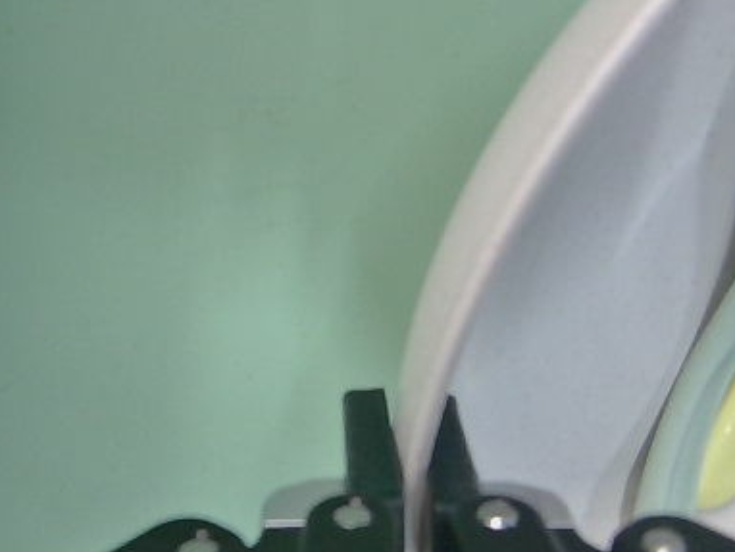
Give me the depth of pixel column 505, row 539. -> About 109 mm from the camera.
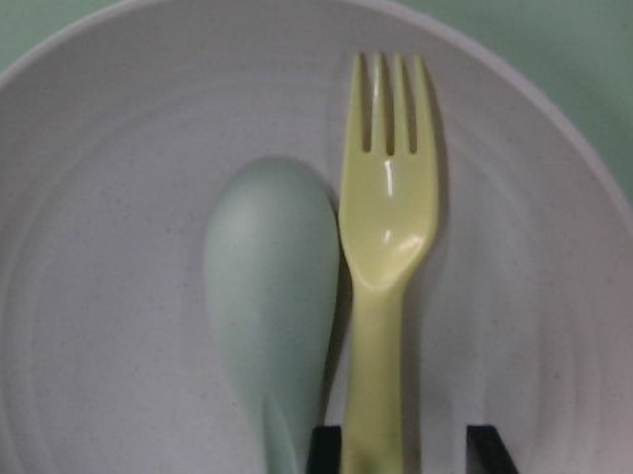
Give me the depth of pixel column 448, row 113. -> About 145 mm from the camera.
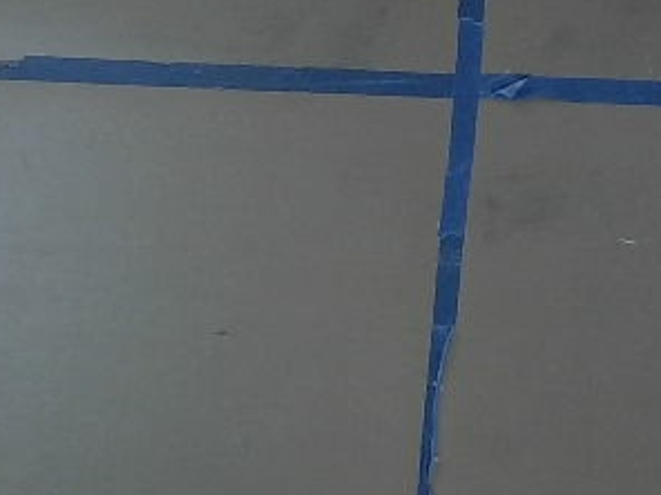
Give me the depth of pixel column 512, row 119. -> About 415 mm from the camera.
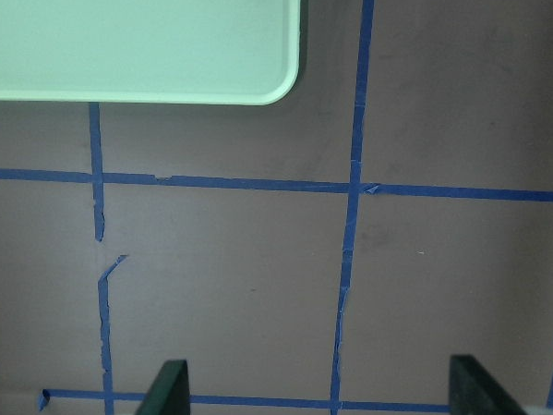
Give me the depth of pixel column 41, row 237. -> About 427 mm from the camera.
